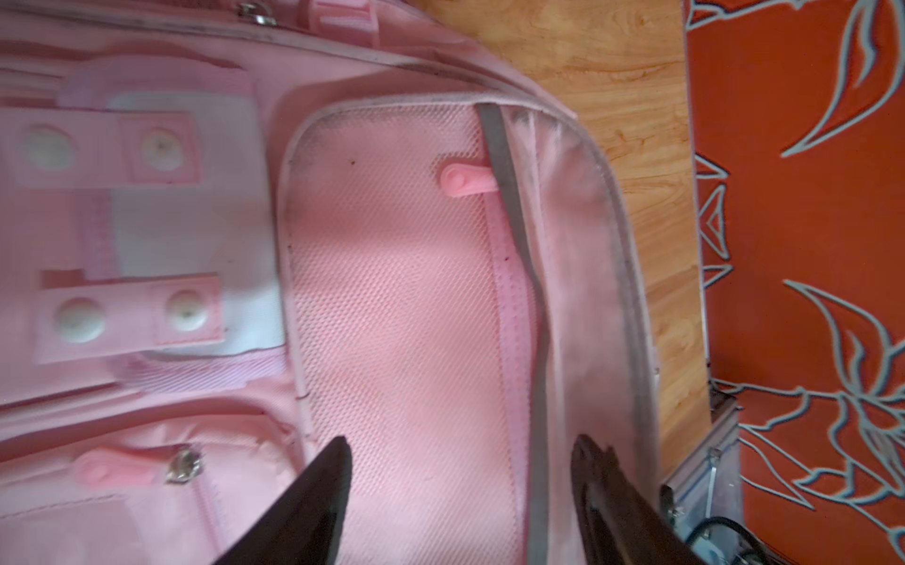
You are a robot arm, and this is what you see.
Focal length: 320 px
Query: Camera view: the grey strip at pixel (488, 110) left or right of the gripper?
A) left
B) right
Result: B
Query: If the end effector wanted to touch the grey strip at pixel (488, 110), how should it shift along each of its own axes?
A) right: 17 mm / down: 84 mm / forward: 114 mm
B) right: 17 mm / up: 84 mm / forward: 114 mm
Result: B
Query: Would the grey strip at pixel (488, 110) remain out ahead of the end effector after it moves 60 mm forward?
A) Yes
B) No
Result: A
